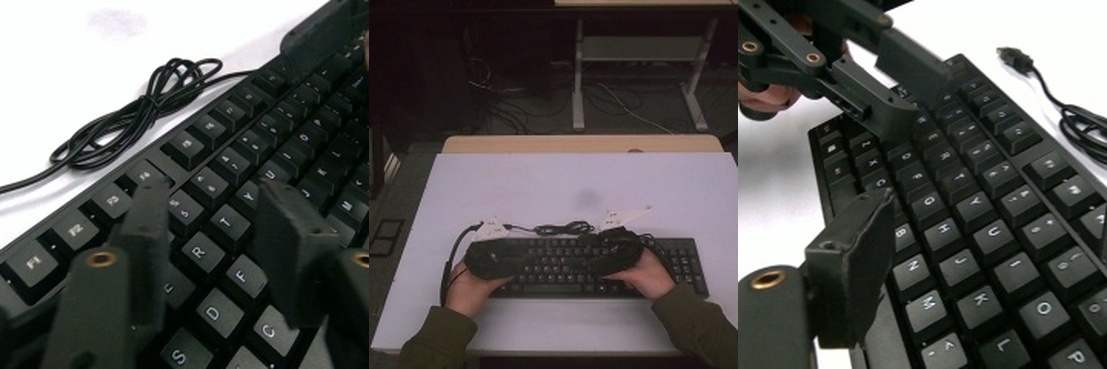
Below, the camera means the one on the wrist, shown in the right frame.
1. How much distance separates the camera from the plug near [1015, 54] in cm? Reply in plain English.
The plug near [1015, 54] sits about 24.2 cm away.
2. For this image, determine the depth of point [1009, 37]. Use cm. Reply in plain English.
Maybe 27.7 cm.
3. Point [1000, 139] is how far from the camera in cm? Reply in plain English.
About 17.7 cm from the camera.
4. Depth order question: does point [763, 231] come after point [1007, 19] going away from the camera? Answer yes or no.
no
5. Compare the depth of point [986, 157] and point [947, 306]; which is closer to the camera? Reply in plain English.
Should be point [947, 306].
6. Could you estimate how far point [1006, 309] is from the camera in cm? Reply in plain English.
I'd say 12.4 cm.
